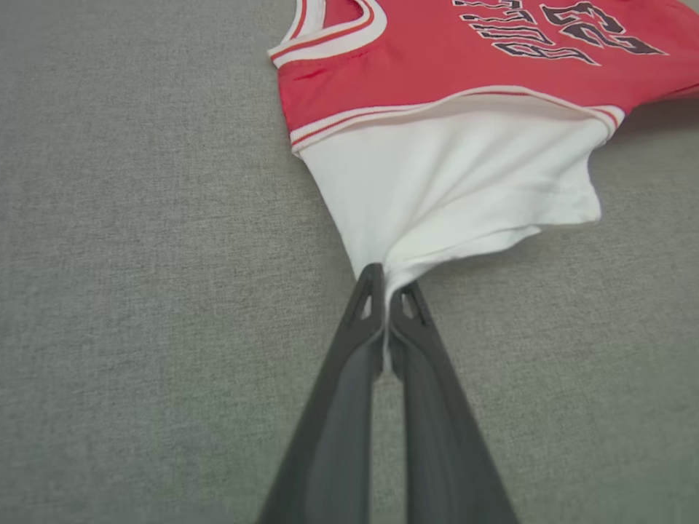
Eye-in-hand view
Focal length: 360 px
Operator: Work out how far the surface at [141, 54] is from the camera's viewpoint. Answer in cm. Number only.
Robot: 23.2
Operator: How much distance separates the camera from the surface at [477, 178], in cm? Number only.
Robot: 16.6
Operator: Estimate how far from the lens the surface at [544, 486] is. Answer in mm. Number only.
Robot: 143
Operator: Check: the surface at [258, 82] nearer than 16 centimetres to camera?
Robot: no
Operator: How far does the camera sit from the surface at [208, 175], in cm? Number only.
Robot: 18.9
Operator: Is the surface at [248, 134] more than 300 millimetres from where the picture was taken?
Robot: no
